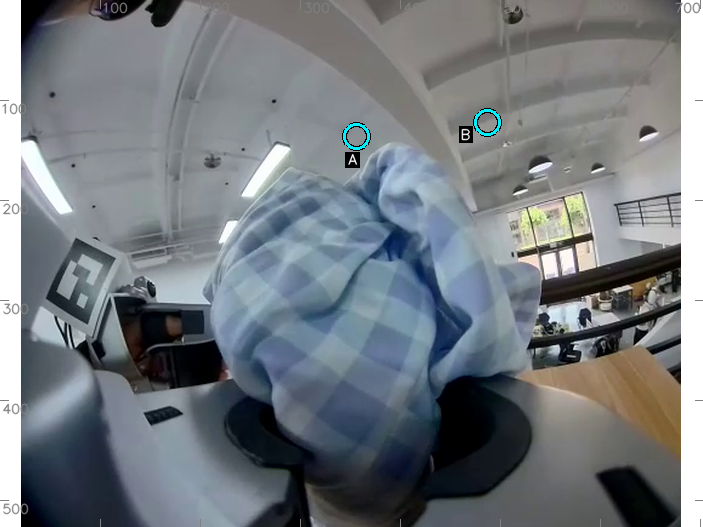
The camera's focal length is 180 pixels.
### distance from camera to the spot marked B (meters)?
2.54

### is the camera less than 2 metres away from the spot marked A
No

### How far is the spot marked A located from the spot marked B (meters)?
2.67

